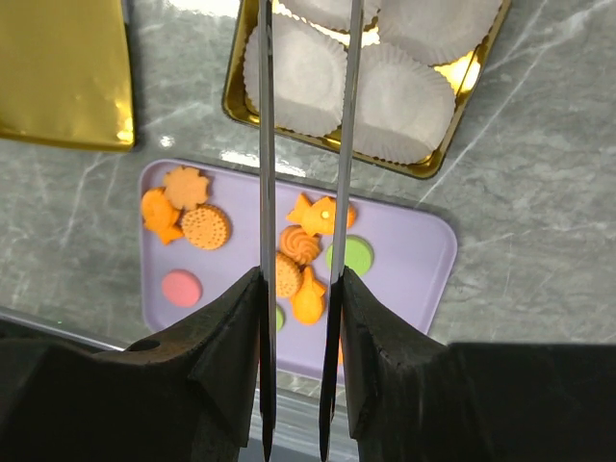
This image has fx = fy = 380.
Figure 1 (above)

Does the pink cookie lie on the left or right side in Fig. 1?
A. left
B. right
A. left
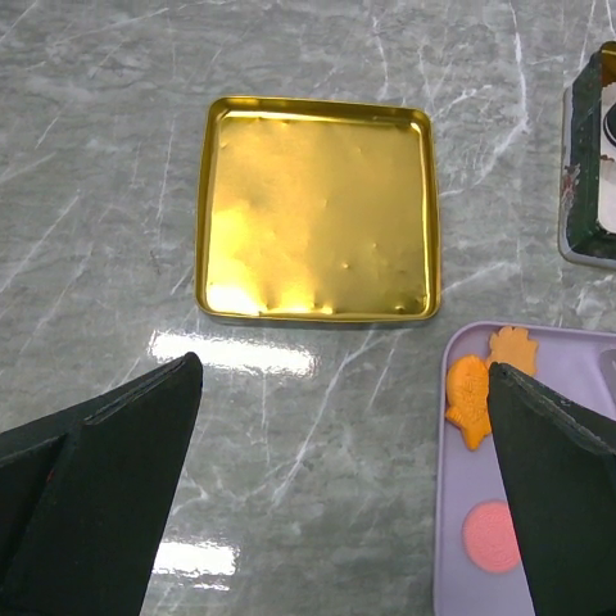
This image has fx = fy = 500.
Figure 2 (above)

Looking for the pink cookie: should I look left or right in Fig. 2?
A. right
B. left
A. right
